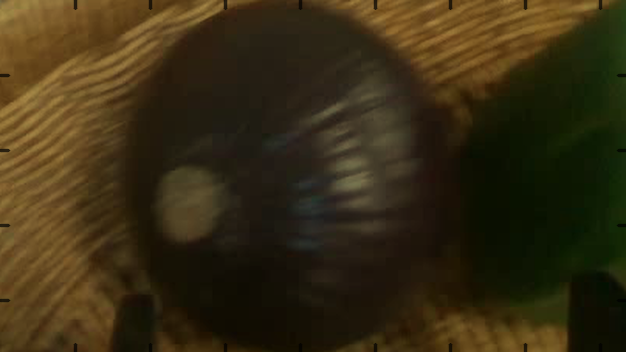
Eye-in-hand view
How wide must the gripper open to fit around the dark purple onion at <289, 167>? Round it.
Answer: The dark purple onion at <289, 167> has a width of 0.07 meters.
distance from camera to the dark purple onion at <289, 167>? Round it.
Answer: From where the picture was taken, the dark purple onion at <289, 167> is about 0.18 meters away.
